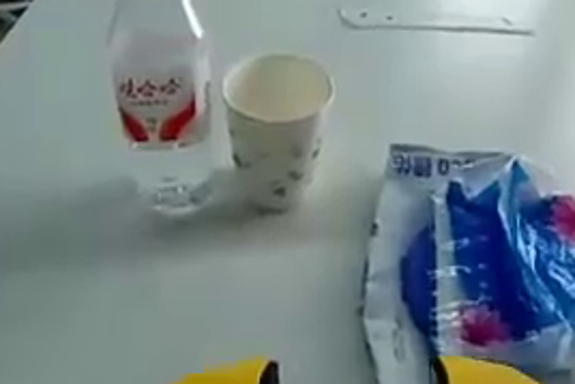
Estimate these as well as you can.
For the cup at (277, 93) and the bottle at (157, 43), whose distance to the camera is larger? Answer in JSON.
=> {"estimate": "cup"}
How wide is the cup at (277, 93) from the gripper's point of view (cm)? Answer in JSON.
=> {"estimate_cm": 5.2}
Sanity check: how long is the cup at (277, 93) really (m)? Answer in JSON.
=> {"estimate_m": 0.095}
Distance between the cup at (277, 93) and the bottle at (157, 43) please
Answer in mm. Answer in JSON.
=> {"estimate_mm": 102}
